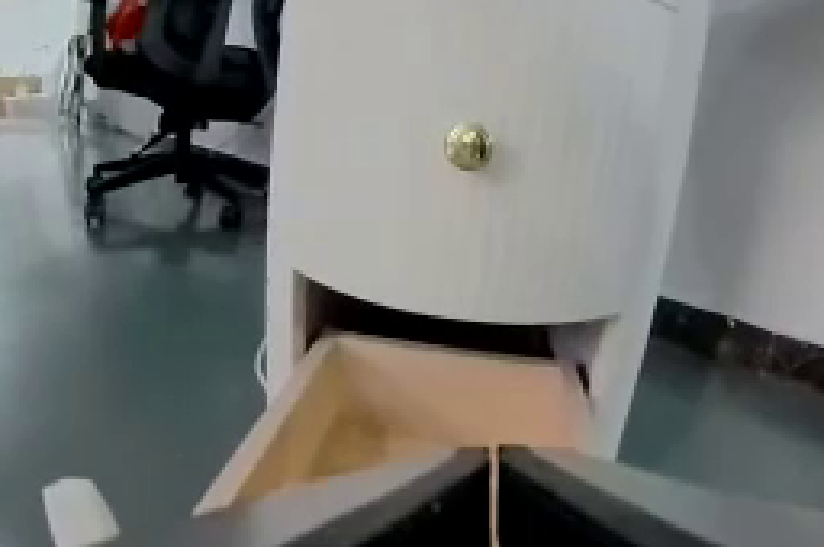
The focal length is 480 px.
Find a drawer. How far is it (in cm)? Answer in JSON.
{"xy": [400, 49], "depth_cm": 27.8}
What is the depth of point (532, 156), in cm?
28.8
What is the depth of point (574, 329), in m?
0.405
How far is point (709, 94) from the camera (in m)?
0.836
